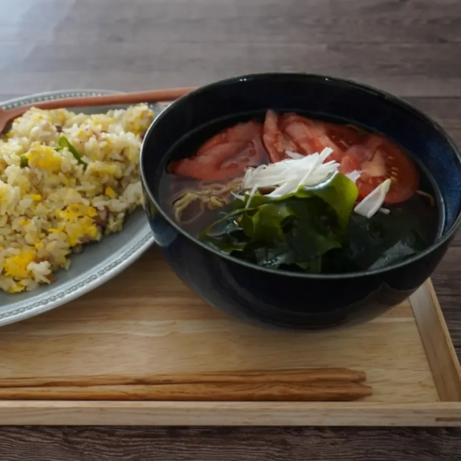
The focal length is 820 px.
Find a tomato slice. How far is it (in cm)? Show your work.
Location: (224, 154)
Opposite edges: (175, 173), (261, 139)
Span in the image = √((261 - 175)² + (173 - 139)²) = 92 px
Actual span ≈ 4.9 cm
Distance from the camera = focal length · actual span / span in the image = 820 · 4.9 / 92 = 43.7 cm
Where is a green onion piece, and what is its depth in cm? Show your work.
Location: (71, 150)
Opposite edges: (59, 136), (86, 166)
Span in the image = √((86 - 59)² + (166 - 136)²) = 40 px
Actual span ≈ 2.2 cm
Distance from the camera = focal length · actual span / span in the image = 820 · 2.2 / 40 = 45.1 cm
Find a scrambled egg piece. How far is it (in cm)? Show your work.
Location: (78, 224)
Opposite edges: (56, 215), (100, 232)
Span in the image = √((100 - 56)² + (232 - 215)²) = 47 px
Actual span ≈ 2.5 cm
Distance from the camera = focal length · actual span / span in the image = 820 · 2.5 / 47 = 43.6 cm
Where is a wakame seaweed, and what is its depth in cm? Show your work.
Location: (286, 226)
Opposite edges: (202, 240), (351, 212)
Span in the image = √((351 - 202)² + (240 - 212)²) = 152 px
Actual span ≈ 6.9 cm
Distance from the camera = focal length · actual span / span in the image = 820 · 6.9 / 152 = 37.2 cm
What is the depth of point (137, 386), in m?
0.38
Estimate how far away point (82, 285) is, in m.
0.40
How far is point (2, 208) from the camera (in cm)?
42.3
